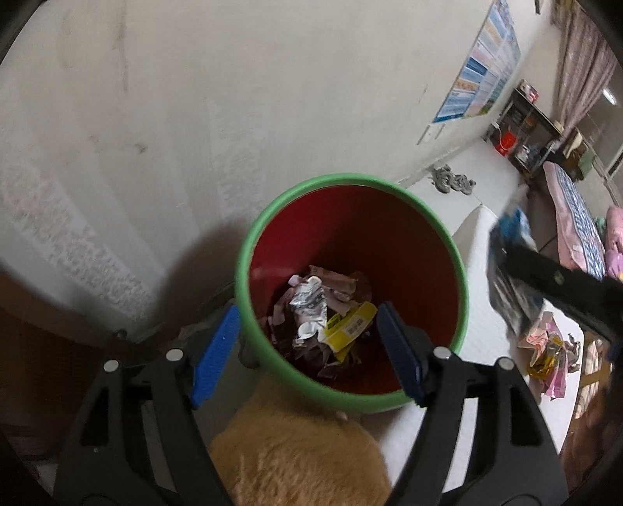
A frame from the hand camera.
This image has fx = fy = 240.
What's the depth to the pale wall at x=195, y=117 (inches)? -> 7.9 in
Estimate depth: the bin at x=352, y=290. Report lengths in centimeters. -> 37.7 cm
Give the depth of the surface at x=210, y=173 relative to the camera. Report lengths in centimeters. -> 27.9 cm
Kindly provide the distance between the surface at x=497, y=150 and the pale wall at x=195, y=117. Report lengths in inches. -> 109.2 in
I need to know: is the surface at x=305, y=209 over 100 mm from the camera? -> yes
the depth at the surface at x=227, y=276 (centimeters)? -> 53.6 cm
